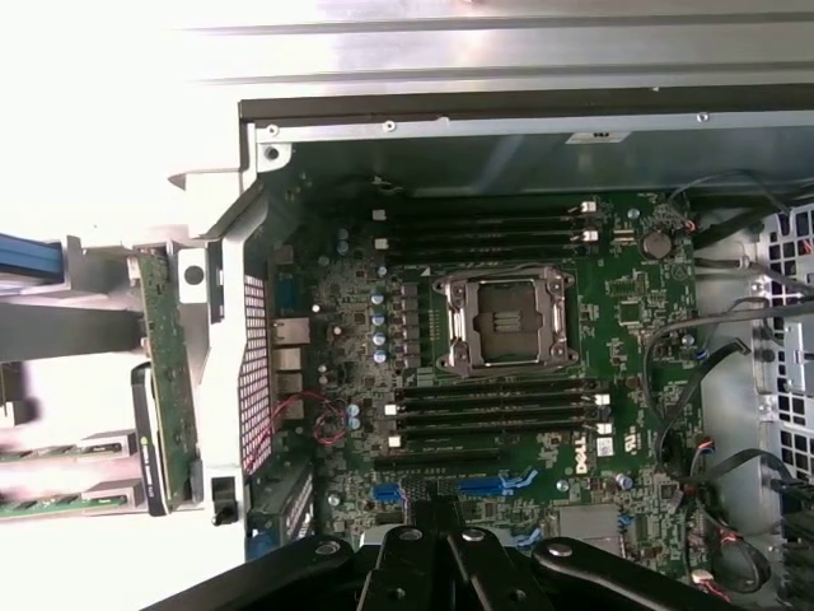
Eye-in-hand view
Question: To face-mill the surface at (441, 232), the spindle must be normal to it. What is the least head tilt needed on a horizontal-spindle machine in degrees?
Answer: Around 88°

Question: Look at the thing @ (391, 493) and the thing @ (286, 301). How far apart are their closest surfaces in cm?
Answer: Around 13.7 cm

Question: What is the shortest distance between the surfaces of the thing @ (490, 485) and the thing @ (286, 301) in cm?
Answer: Around 16.8 cm

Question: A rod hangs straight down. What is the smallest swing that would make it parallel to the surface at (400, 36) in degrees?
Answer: Around 90°

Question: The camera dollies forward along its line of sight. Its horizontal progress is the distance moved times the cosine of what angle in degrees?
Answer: Around 87°

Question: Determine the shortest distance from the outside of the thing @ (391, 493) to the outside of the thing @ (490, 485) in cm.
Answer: Around 4.1 cm

